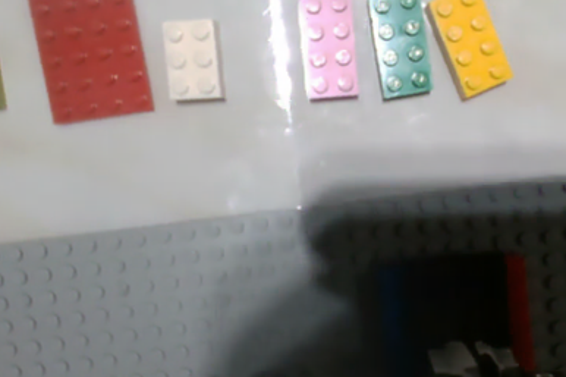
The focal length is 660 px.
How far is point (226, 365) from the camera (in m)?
0.225
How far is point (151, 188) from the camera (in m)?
0.219
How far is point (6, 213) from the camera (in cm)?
21.9
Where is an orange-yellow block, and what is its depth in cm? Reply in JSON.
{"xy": [465, 30], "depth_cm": 20.7}
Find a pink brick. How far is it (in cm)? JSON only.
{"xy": [324, 8], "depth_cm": 20.7}
